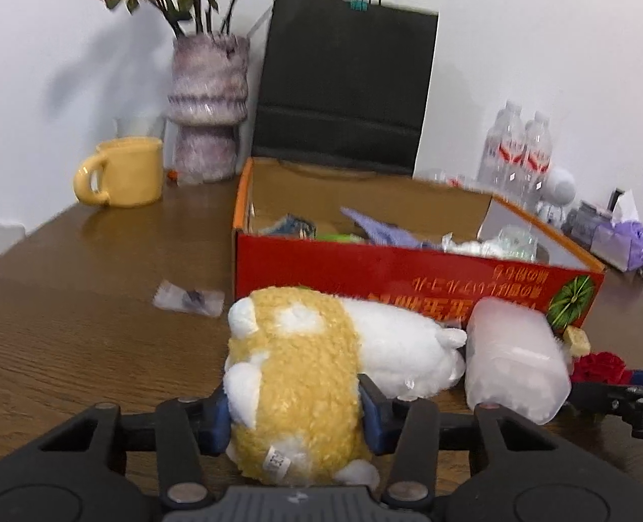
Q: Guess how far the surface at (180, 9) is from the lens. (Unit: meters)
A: Approximately 0.457 meters.
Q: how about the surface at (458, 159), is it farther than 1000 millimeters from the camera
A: no
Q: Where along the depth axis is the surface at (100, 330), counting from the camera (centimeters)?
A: Looks like 22.4 centimeters.
